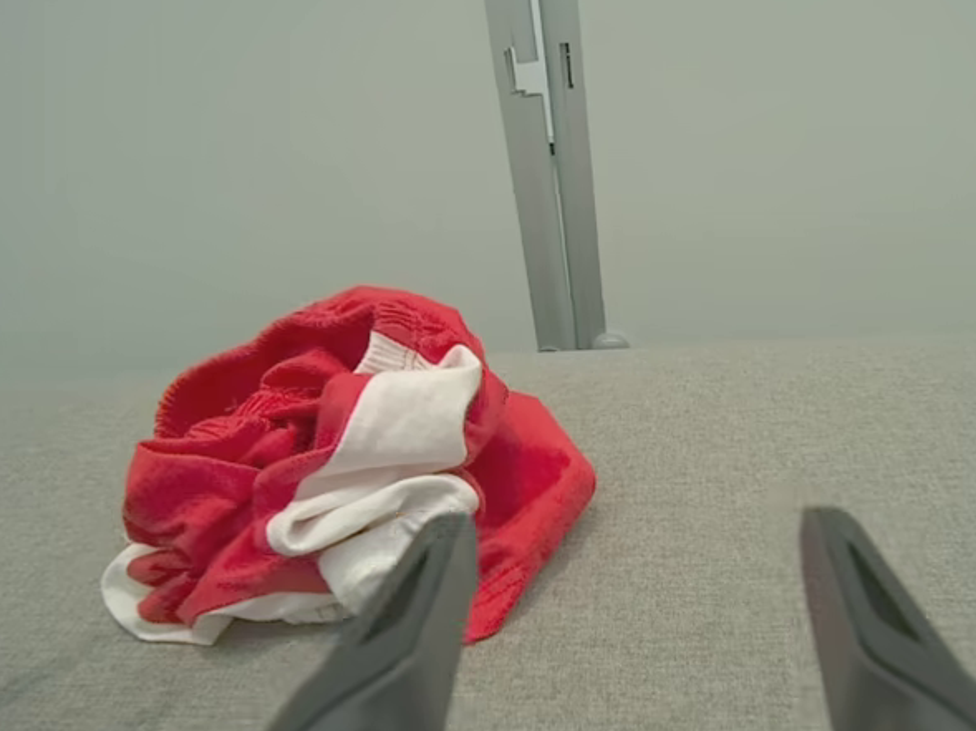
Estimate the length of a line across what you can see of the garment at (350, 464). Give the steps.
True size ~ 15.2 cm
Edge pixels: (130, 467), (587, 462)
Size in the image = sqrt((587 - 130)**2 + (467 - 462)**2) = 457 px
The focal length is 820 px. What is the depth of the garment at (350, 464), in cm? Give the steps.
Depth = focal length * true size / size in the image = 820 * 15.2 / 457 = 27.3 cm
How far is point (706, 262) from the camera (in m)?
0.775
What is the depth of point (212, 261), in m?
0.799
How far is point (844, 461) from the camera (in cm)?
34.3
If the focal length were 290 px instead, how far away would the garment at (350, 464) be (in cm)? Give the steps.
Depth = focal length * true size / size in the image = 290 * 15.2 / 457 = 9.6 cm
